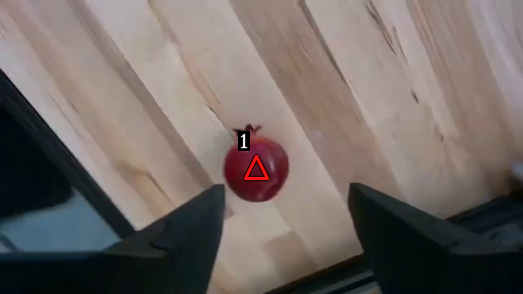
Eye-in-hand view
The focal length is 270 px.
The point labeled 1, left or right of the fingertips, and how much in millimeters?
18 millimeters left
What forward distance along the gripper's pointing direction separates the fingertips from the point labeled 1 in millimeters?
66 millimeters
